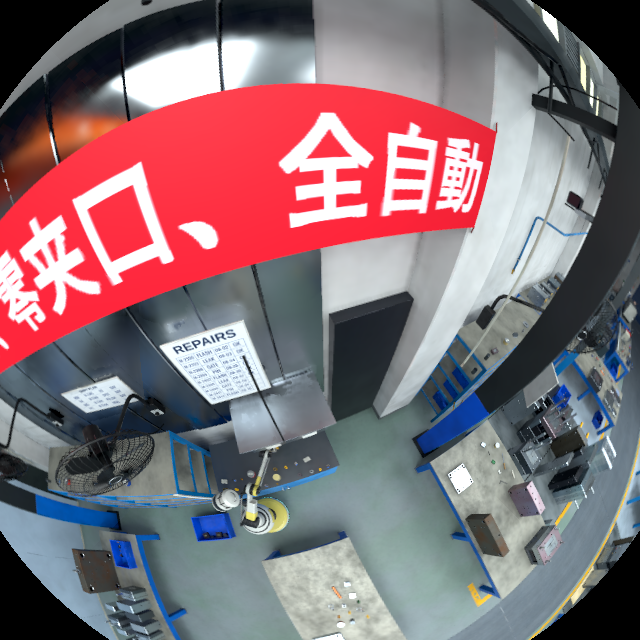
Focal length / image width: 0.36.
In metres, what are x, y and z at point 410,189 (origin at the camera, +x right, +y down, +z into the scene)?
(0.308, -0.444, 0.657)

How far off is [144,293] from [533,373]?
200.5 centimetres

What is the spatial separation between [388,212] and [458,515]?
299.1 cm

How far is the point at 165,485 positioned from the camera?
1162 millimetres

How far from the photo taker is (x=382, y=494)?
226.8 centimetres

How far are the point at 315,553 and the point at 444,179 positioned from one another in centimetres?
299.0

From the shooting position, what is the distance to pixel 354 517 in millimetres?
2083

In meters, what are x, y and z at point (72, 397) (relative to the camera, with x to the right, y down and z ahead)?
(-1.958, 0.613, 0.984)

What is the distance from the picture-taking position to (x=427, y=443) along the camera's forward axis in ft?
8.078

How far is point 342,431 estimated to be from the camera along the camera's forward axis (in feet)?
9.558

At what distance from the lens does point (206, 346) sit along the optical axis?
45.21 inches

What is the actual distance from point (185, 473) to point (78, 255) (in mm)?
1969

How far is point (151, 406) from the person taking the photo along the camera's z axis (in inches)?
52.86

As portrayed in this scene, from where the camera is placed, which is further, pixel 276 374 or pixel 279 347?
pixel 276 374

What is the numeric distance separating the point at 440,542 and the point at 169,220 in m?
3.837

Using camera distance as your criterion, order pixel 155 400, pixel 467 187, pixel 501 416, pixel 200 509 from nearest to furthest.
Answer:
pixel 467 187 < pixel 155 400 < pixel 200 509 < pixel 501 416

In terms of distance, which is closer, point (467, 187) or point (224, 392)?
point (467, 187)

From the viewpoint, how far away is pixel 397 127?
484mm

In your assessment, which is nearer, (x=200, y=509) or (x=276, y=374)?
(x=276, y=374)

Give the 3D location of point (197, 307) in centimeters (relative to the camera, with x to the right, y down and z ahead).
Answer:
(-61.8, -6.3, 105.2)

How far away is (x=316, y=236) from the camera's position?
0.676m

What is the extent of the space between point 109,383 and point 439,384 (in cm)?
337.2

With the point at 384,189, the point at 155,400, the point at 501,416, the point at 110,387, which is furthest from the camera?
the point at 501,416
